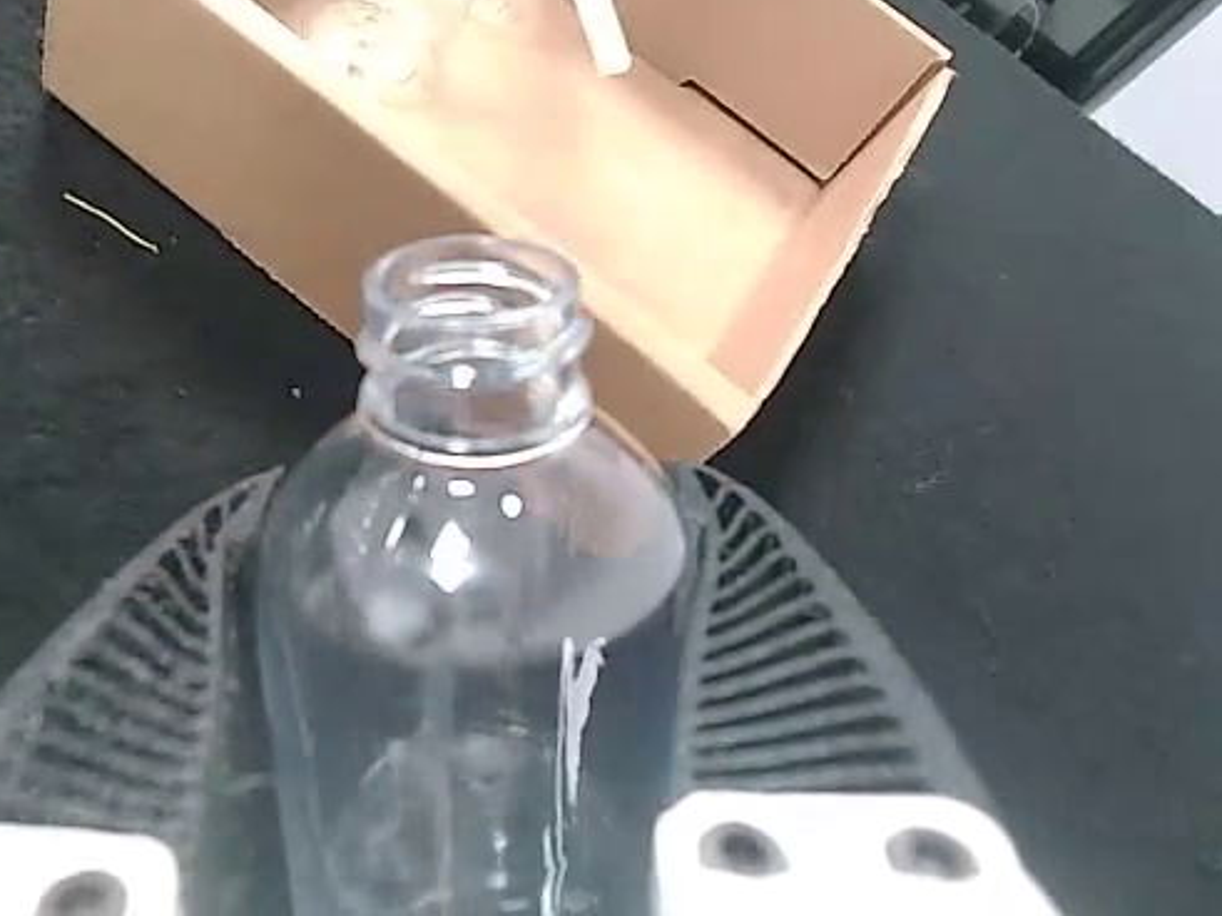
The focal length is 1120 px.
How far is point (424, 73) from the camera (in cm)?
27.6
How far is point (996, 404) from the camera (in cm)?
28.9
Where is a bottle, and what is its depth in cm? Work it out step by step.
Pixel: (474, 553)
Edge pixels: (260, 576), (683, 576)
Span in the image = 683 - 260 = 423 px
Physical span: about 4.7 cm
Distance = focal length * physical span / span in the image = 1120 * 4.7 / 423 = 12.4 cm
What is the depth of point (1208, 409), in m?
0.320
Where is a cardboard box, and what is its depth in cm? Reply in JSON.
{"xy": [713, 182], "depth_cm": 29.3}
